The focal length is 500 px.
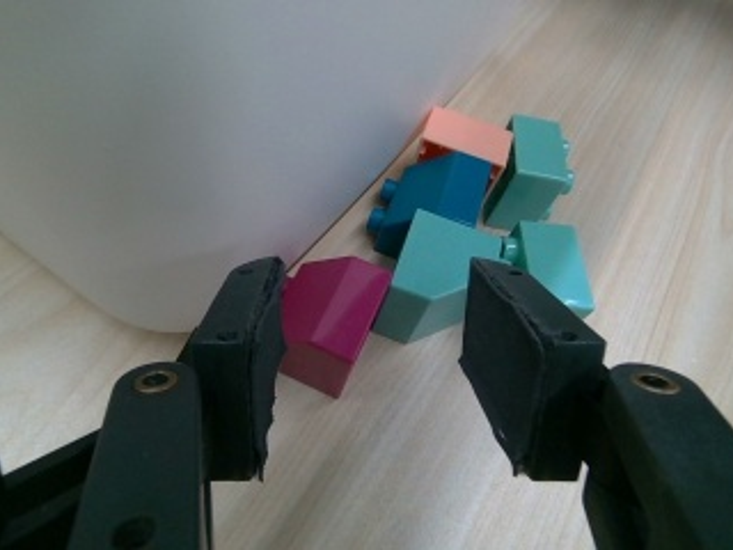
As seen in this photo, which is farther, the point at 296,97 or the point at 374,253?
the point at 374,253

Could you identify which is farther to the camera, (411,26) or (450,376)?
(450,376)

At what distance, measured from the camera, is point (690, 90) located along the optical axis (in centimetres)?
28.0

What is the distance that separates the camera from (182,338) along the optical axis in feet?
0.517

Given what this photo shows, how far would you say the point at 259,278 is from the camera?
3.71 inches

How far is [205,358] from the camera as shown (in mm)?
73

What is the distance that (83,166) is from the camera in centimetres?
8.5

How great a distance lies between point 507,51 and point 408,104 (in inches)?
5.02

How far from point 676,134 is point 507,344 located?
0.231 m

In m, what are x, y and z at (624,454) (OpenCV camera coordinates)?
(0.032, 0.023, 0.064)

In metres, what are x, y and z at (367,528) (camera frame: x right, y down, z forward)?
(0.000, 0.071, 0.139)

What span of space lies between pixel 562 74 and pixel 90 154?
25.5 centimetres

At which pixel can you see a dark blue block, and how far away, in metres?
(438, 195), 0.169 metres

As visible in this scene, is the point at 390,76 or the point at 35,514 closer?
the point at 35,514

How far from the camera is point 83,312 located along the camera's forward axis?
156mm

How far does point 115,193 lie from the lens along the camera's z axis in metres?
0.091

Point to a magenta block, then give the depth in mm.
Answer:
[335, 319], 137 mm

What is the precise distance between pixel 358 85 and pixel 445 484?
0.116 meters

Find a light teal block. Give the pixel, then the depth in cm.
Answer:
(434, 294), 14.6 cm

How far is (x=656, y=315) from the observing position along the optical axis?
0.195 meters

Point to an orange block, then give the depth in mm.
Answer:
(468, 138), 184 mm
